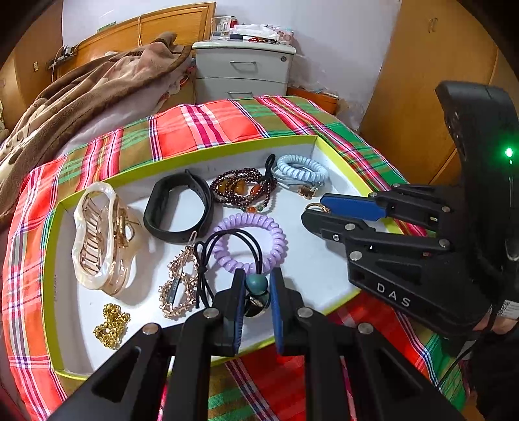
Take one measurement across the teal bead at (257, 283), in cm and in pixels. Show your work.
True span ≈ 1.2 cm
Endpoints: (257, 273), (257, 294)
Apparent span = 294 - 273 = 21 px
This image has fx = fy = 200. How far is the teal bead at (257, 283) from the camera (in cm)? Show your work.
Distance from the camera = focal length × true span / apparent span = 200 × 1.2 / 21 = 11.4 cm
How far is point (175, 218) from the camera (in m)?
0.155
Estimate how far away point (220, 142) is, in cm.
21.8
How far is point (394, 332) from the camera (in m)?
0.119
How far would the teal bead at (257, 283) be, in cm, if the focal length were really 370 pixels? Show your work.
Distance from the camera = focal length × true span / apparent span = 370 × 1.2 / 21 = 21.1 cm
